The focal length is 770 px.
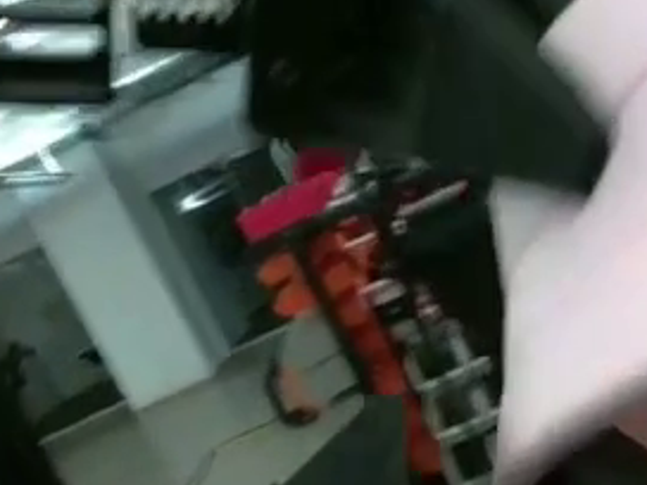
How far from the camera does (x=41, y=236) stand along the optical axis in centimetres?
519.8

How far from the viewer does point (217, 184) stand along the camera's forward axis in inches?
208.97

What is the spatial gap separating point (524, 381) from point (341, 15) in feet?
0.276

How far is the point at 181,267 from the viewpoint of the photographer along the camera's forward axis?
17.471ft

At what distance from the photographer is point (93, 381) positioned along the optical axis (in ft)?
17.172

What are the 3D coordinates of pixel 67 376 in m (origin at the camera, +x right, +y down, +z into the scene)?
(-1.692, 0.904, 5.217)

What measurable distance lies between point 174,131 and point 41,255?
46.95 inches

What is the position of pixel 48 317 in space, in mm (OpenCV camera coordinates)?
(-1800, 503, 5202)

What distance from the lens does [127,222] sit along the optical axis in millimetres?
5263

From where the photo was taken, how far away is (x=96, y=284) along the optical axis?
5.245m

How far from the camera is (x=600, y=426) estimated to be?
84mm

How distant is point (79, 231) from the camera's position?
17.155ft

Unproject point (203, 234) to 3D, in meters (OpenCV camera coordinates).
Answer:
(-0.804, -0.048, 5.341)

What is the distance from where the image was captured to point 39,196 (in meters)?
5.170
